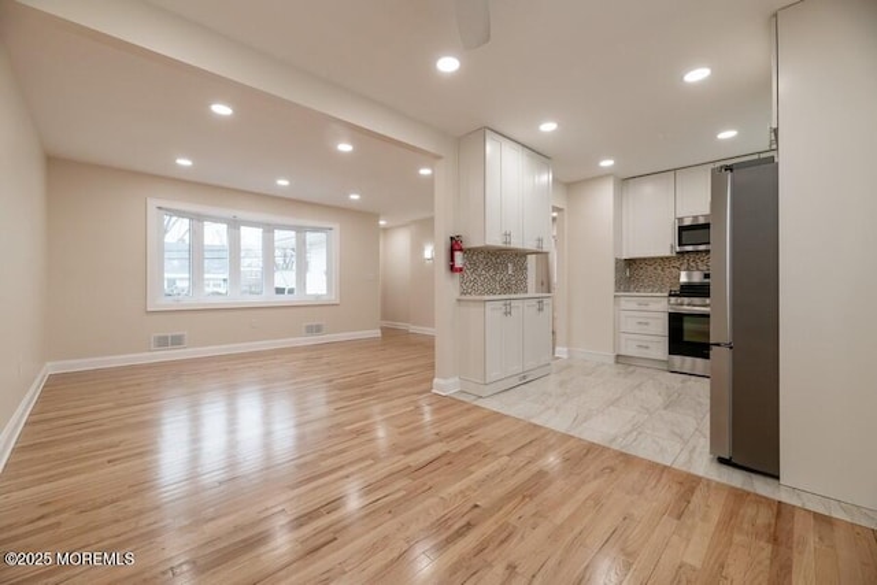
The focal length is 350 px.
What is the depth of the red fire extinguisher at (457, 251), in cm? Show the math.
Edge pixels: (457, 235), (457, 273)
Physical span ≈ 40.1 cm
Span in the image = 273 − 235 = 38 px
Depth = focal length × physical span / span in the image = 350 × 40.1 / 38 = 369.3 cm
